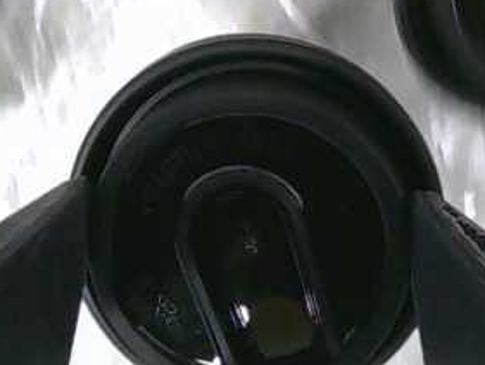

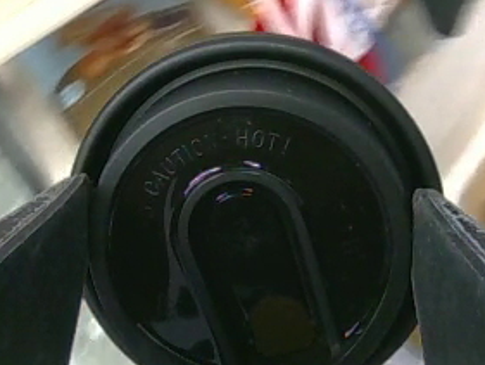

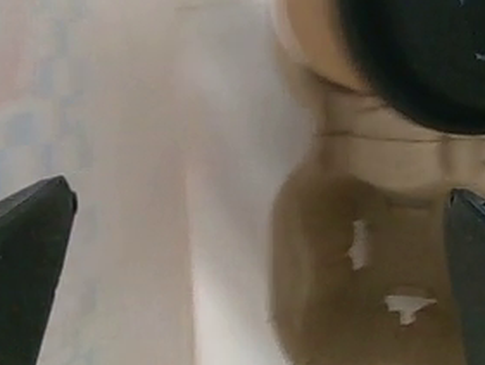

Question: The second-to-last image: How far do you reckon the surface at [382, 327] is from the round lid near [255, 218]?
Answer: 36 millimetres

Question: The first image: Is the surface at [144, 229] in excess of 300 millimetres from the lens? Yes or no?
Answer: no

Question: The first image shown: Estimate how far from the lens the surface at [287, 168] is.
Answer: 146 millimetres

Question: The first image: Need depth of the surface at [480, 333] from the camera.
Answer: 98 millimetres

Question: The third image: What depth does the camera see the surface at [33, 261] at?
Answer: 134 millimetres

